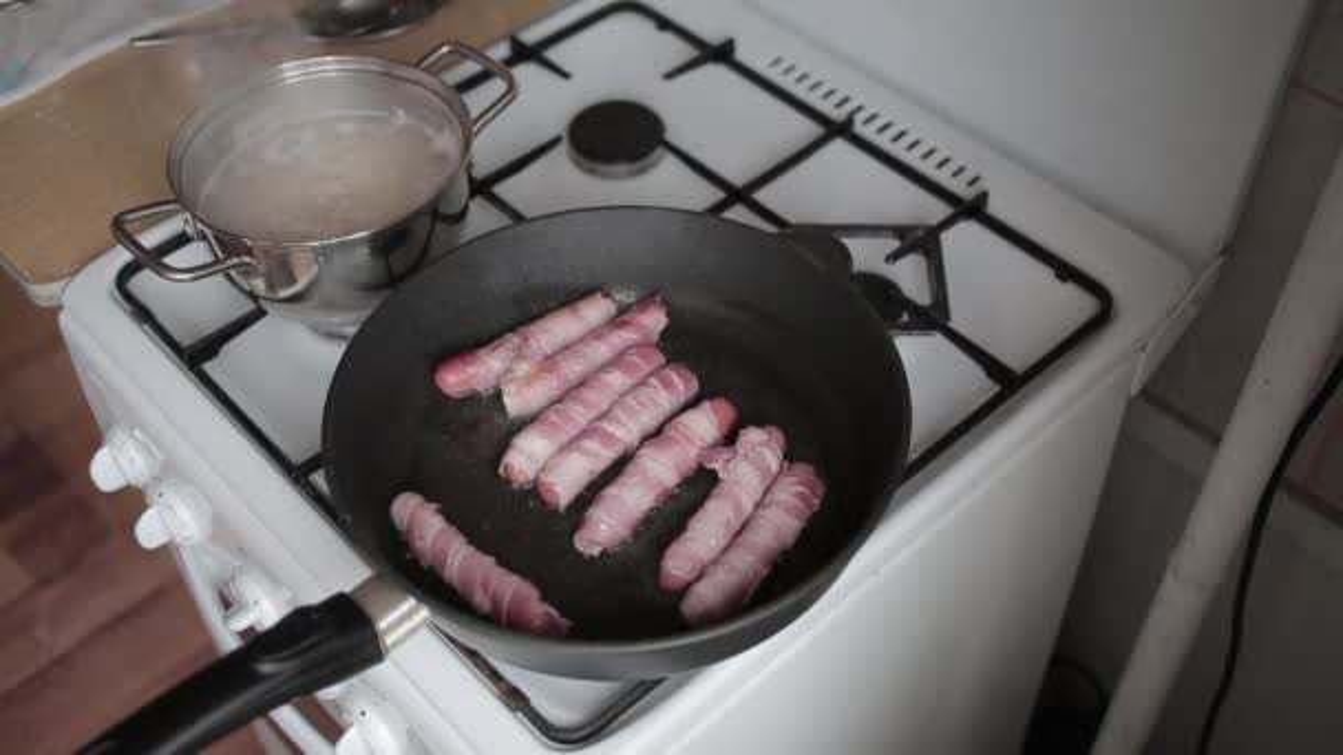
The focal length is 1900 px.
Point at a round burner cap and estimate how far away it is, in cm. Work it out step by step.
Location: (617, 140)
Edges: (568, 142), (665, 133)
Size in pixels = sqrt((665 - 568)^2 + (142 - 133)^2) = 97 px
Actual size ≈ 6.7 cm
Depth = focal length * actual size / size in pixels = 1900 * 6.7 / 97 = 131.2 cm
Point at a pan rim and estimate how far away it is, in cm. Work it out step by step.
Location: (685, 634)
Edges: (336, 506), (906, 462)
Size in pixels = sqrt((906 - 336)^2 + (506 - 462)^2) = 572 px
Actual size ≈ 29.8 cm
Depth = focal length * actual size / size in pixels = 1900 * 29.8 / 572 = 99.0 cm
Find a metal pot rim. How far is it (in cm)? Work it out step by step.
Location: (303, 73)
Edges: (166, 166), (464, 104)
Size in pixels = sqrt((464 - 166)^2 + (166 - 104)^2) = 304 px
Actual size ≈ 19.6 cm
Depth = focal length * actual size / size in pixels = 1900 * 19.6 / 304 = 122.5 cm
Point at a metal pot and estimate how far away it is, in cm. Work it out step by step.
Location: (345, 250)
Edges: (151, 268), (513, 96)
Size in pixels = sqrt((513 - 151)^2 + (268 - 96)^2) = 401 px
Actual size ≈ 24.7 cm
Depth = focal length * actual size / size in pixels = 1900 * 24.7 / 401 = 117.0 cm
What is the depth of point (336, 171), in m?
1.219
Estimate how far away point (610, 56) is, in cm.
140.4
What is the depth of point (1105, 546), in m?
1.521
